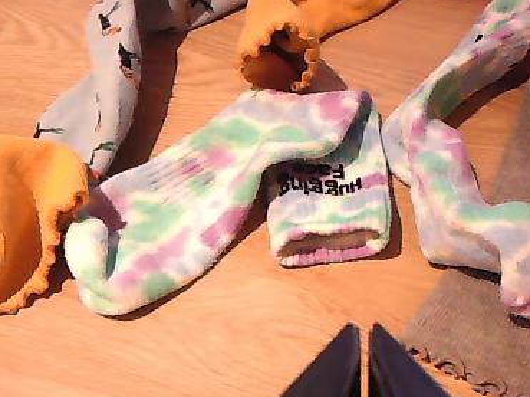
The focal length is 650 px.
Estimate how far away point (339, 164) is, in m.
0.379
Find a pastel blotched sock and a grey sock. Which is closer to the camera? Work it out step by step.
Pastel blotched sock: at (157, 225), depth ~ 35.8 cm
Grey sock: at (517, 361), depth ~ 32.5 cm
Comparison: 32.5 < 35.8
Closer to the camera: grey sock
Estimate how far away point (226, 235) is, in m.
0.354
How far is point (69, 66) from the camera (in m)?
0.444
